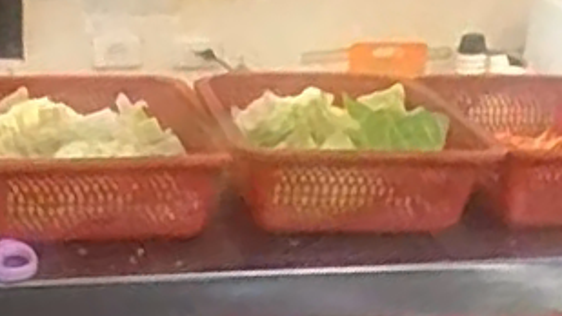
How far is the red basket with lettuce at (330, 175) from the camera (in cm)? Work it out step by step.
Edge pixels: (229, 151), (504, 153)
Physical size: about 25.3 cm
Apparent size = sqrt((504 - 229)^2 + (153 - 151)^2) = 275 px
Focal length: about 1040 px
Depth = focal length * physical size / apparent size = 1040 * 25.3 / 275 = 95.7 cm
